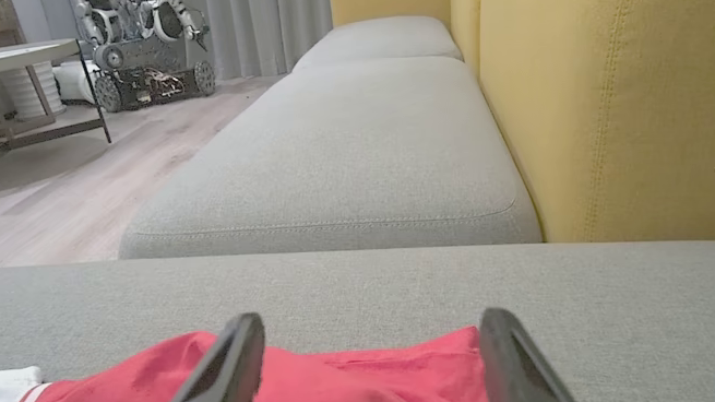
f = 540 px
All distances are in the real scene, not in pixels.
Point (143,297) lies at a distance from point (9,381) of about 12.8 centimetres.
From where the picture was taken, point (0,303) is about 47.6 centimetres away.
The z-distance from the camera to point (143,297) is 45.2 centimetres.
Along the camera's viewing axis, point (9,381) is 33.8 centimetres out.
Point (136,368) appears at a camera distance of 25.9 centimetres.
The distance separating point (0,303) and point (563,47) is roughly 62.4 centimetres.
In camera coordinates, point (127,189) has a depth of 195.4 centimetres.
